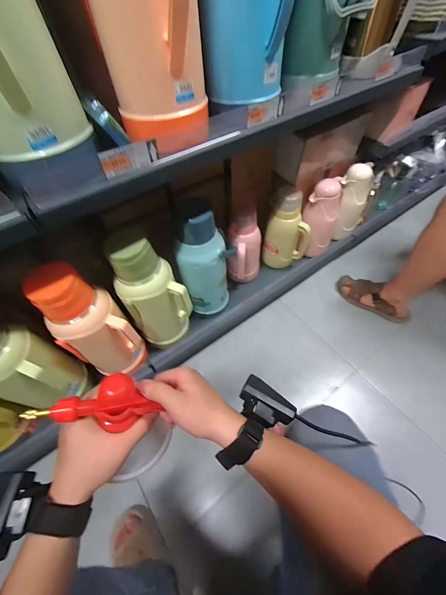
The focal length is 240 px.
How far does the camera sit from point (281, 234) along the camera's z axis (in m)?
0.857

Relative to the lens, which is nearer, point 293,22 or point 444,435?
point 293,22

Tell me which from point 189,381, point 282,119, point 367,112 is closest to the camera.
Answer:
point 189,381

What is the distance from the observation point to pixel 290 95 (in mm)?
556

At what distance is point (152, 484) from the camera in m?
0.679

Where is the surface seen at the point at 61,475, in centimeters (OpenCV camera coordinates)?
(-17.3, 19.1, 26.3)

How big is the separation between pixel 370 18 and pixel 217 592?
1372mm

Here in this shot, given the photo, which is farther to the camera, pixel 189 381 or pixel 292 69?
pixel 292 69

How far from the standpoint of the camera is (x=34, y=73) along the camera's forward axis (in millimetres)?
287

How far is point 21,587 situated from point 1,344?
0.404 meters

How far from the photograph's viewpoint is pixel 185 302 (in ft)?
2.085

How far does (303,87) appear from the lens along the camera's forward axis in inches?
21.68

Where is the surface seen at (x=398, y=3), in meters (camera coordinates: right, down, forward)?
(0.376, -0.627, 0.523)

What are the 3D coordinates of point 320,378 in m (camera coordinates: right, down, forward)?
(0.343, 0.286, 0.864)

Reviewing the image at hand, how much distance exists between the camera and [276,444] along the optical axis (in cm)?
27.6

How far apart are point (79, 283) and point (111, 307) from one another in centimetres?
9.5

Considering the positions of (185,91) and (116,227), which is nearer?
(185,91)

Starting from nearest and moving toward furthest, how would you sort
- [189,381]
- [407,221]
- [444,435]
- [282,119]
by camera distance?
[189,381]
[282,119]
[444,435]
[407,221]

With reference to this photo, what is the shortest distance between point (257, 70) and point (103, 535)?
110.6cm

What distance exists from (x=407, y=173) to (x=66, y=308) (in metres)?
1.271

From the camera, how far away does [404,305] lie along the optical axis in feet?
2.814

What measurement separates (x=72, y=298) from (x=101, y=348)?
308 mm

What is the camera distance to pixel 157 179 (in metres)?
0.603
